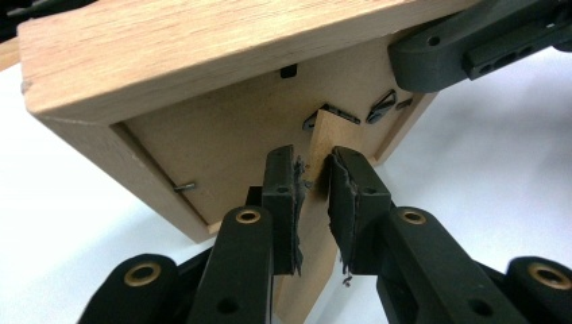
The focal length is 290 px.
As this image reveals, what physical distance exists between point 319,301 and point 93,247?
122mm

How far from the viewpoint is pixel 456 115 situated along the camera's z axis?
7.94 inches

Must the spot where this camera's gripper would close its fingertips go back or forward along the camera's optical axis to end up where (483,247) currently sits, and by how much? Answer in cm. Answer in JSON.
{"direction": "forward", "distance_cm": 3.5}

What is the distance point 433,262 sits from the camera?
0.05 meters

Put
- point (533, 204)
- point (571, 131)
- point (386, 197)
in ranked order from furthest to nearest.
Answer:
point (571, 131) > point (533, 204) > point (386, 197)

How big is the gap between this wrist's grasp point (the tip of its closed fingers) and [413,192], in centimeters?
8.5

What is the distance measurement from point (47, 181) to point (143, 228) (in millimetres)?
78

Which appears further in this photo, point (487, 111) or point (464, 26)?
point (487, 111)

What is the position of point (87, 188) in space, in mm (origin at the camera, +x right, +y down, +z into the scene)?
(-121, 16, 178)

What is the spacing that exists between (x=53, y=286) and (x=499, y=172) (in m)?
0.25

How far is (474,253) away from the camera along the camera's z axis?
5.77 inches

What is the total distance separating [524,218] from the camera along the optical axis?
0.16m

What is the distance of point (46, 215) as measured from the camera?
0.17 m

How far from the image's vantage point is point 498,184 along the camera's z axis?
169 millimetres

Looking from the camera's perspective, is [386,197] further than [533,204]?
No

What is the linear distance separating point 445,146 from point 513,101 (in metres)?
0.07

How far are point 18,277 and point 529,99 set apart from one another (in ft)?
1.10

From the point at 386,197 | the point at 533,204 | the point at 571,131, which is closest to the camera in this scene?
the point at 386,197

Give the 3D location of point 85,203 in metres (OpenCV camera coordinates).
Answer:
(-0.118, 0.025, 0.172)

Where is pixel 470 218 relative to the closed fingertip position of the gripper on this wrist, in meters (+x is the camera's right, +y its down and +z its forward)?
(0.090, 0.024, 0.045)

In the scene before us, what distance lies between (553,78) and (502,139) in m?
0.09

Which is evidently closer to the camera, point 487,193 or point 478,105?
point 487,193

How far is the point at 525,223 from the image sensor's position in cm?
15.5

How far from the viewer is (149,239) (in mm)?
157

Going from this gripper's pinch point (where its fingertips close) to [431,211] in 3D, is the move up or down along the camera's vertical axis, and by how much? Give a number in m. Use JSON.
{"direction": "down", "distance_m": 0.021}

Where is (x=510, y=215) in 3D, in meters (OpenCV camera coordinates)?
(0.123, 0.029, 0.158)

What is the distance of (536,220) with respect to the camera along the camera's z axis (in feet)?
0.51
